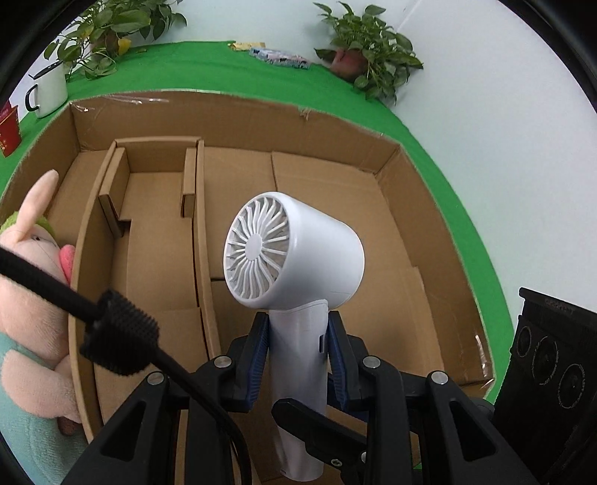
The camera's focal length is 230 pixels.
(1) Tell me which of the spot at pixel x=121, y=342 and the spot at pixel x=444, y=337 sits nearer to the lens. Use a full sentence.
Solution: The spot at pixel x=121, y=342 and the spot at pixel x=444, y=337 differ in depth, and the closer of them is the spot at pixel x=121, y=342.
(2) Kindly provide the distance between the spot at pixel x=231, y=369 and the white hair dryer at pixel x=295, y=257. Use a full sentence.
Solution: Taking depth into account, the spot at pixel x=231, y=369 and the white hair dryer at pixel x=295, y=257 are 4.9 centimetres apart.
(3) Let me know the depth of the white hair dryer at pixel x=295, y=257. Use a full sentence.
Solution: The depth of the white hair dryer at pixel x=295, y=257 is 8.8 centimetres.
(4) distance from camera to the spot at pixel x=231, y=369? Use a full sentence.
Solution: In this image, the depth of the spot at pixel x=231, y=369 is roughly 7.5 centimetres.
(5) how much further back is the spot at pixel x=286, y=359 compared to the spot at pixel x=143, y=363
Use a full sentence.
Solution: The depth gap between the spot at pixel x=143, y=363 and the farther spot at pixel x=286, y=359 is 6.5 centimetres.
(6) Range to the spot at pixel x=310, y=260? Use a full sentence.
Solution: The camera sees the spot at pixel x=310, y=260 at a depth of 9.2 centimetres.
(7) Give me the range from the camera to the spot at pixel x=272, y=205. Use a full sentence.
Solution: From the look of it, the spot at pixel x=272, y=205 is 9.7 centimetres from the camera.
